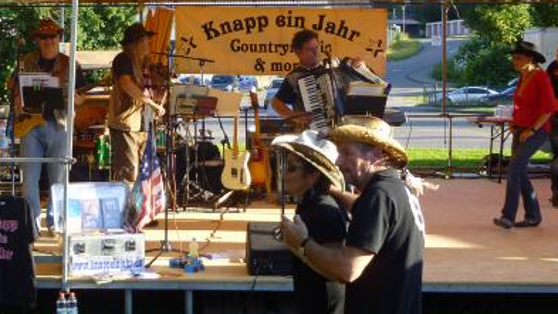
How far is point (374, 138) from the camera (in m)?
2.90
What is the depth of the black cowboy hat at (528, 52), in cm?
705.0
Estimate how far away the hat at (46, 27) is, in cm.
650.0
